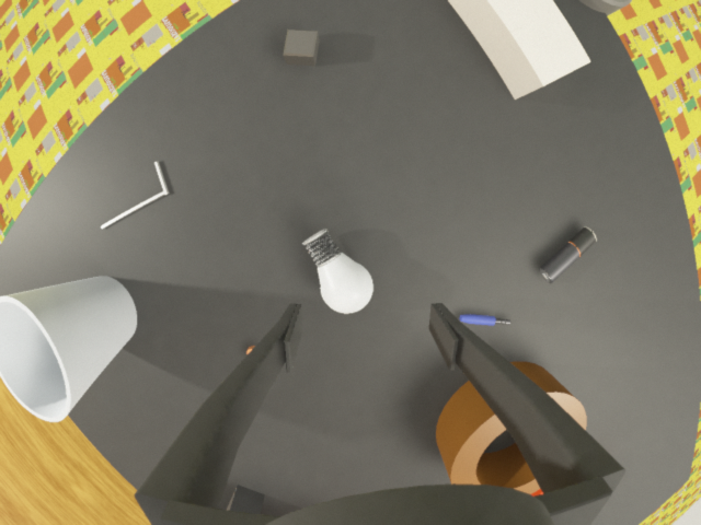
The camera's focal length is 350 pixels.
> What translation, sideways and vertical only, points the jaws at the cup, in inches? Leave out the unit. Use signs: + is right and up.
-6.3, -0.3
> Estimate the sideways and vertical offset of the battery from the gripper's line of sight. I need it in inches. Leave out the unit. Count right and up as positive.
5.7, 0.8
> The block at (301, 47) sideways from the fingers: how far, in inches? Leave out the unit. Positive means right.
-1.4
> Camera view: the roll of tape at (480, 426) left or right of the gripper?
right
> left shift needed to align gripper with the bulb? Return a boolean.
True
